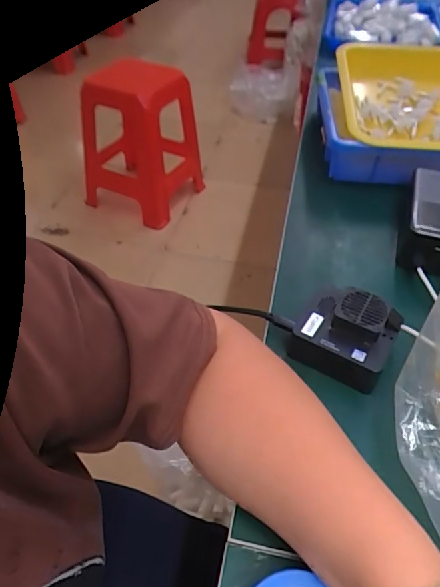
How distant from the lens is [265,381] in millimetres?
299

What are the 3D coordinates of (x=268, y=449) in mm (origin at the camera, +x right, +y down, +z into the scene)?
(28, 91, 263)

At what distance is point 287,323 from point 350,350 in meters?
0.066

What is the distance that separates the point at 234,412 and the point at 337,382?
139 millimetres

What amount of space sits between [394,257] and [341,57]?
34.9 cm

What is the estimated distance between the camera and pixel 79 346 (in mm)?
244

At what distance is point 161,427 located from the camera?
299 millimetres

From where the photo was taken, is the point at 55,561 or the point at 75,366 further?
the point at 55,561

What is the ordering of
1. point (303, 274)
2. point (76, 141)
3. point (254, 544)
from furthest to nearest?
point (76, 141) > point (303, 274) > point (254, 544)

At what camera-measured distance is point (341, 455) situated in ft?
0.851

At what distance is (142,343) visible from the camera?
0.271 m

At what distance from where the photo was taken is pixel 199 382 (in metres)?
0.303

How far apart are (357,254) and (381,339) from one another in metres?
0.154

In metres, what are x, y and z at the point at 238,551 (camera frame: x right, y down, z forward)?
(0.012, 0.167, 0.293)

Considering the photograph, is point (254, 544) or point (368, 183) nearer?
point (254, 544)

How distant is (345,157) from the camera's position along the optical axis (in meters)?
0.572

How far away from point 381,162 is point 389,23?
0.623m

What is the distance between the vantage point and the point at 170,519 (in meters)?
0.545

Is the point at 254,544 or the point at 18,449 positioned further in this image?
the point at 254,544

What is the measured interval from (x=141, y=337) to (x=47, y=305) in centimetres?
5.9

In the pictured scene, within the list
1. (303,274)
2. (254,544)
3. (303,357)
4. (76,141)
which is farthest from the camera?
(76,141)

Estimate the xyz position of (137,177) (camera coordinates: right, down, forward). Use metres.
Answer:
(-0.303, -0.426, 1.666)

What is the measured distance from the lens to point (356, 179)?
0.599m
